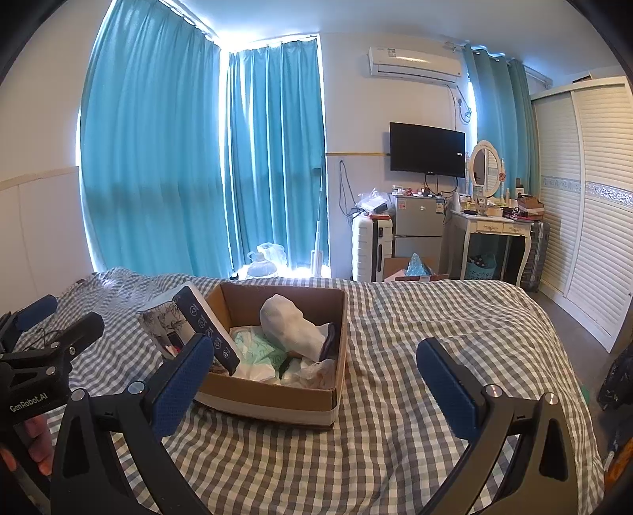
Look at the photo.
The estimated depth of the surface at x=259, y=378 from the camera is 29 centimetres.
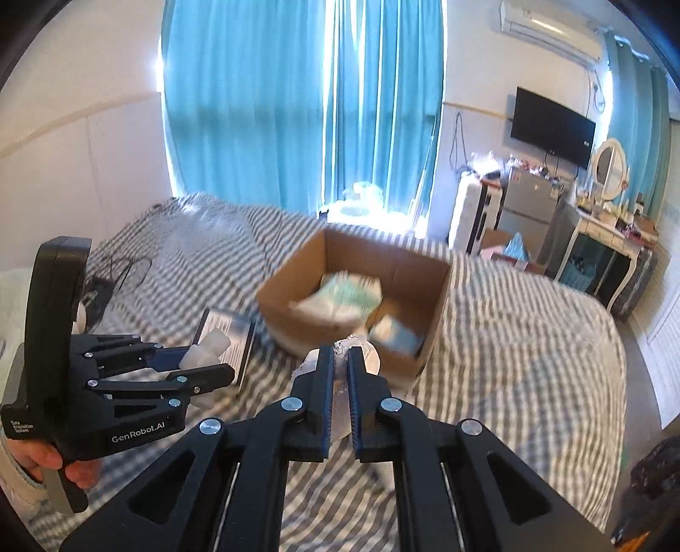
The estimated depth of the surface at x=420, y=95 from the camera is 162 centimetres.
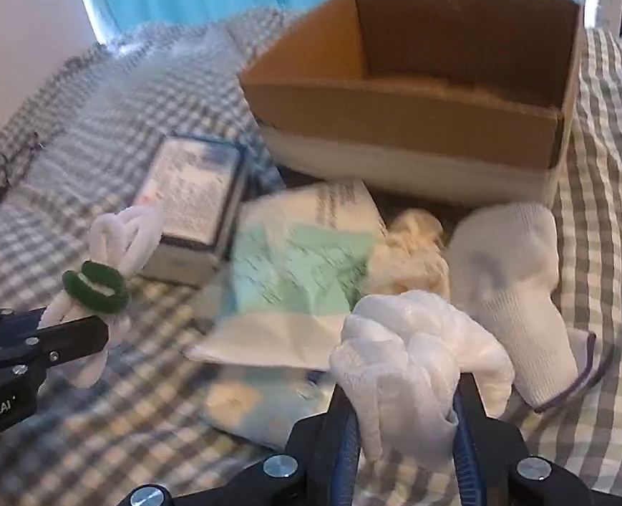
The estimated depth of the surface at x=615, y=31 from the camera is 125 centimetres.
